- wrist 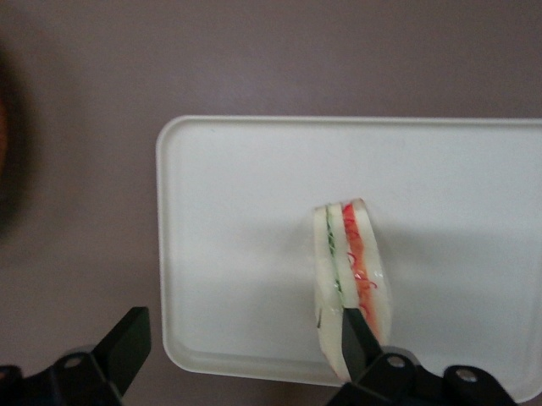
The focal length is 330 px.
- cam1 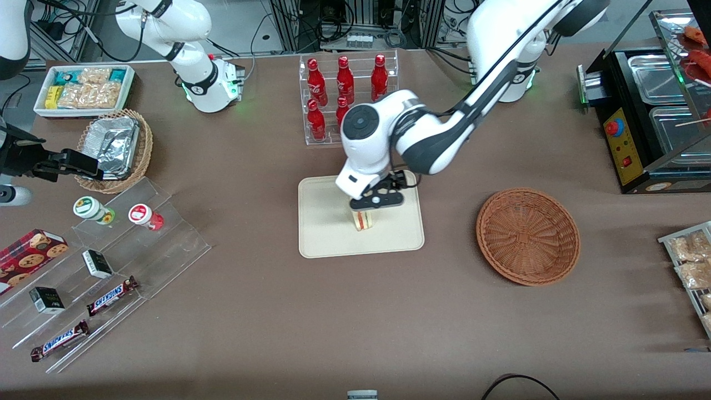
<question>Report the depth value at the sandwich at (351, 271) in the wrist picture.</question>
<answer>About 27.2cm.</answer>
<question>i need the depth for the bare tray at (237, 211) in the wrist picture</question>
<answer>Looks like 33.0cm.</answer>
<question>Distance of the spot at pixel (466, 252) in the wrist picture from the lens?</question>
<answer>Depth: 30.8cm.</answer>
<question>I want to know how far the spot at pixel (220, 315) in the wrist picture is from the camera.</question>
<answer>The depth is 34.8cm.</answer>
